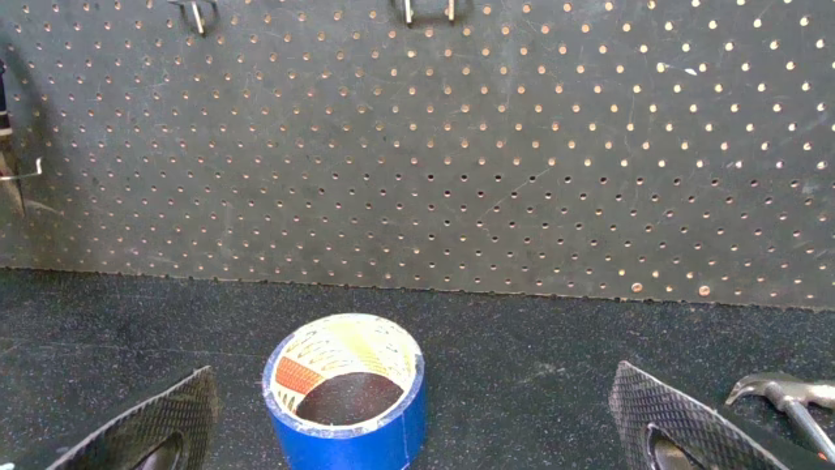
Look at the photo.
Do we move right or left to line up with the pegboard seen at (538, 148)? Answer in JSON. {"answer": "right"}
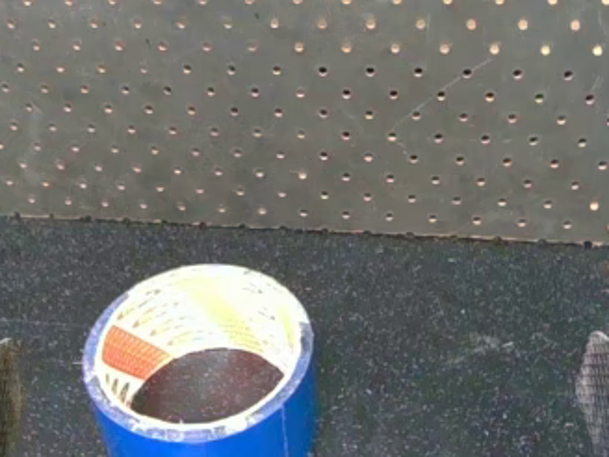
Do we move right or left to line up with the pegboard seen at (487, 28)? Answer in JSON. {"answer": "right"}
